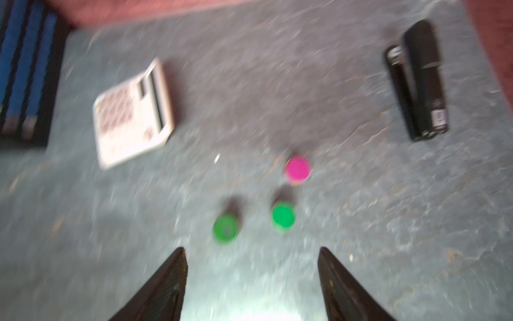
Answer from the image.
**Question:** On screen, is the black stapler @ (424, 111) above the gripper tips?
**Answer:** yes

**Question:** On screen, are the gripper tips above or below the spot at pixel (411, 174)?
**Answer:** below

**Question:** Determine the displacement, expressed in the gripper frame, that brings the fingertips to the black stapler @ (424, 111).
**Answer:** right: 23.2 centimetres / up: 3.0 centimetres / forward: 18.4 centimetres

